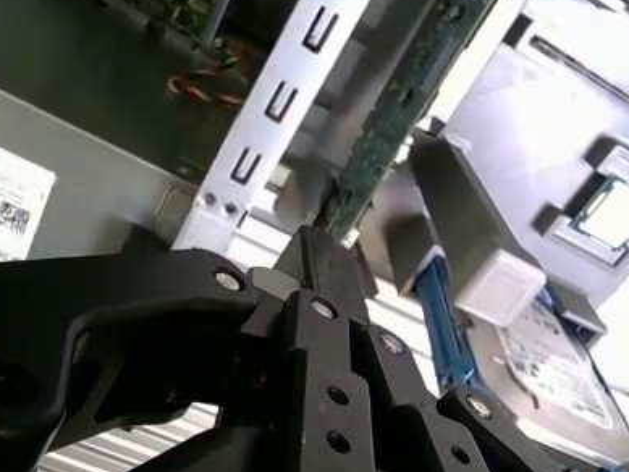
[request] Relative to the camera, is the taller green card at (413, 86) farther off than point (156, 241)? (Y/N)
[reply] Y
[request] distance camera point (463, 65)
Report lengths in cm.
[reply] 27.2 cm
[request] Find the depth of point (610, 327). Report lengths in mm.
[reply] 431 mm
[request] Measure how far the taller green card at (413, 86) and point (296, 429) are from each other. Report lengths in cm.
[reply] 24.1 cm
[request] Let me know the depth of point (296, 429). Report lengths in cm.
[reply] 7.9 cm
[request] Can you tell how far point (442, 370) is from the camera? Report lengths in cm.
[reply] 29.4 cm
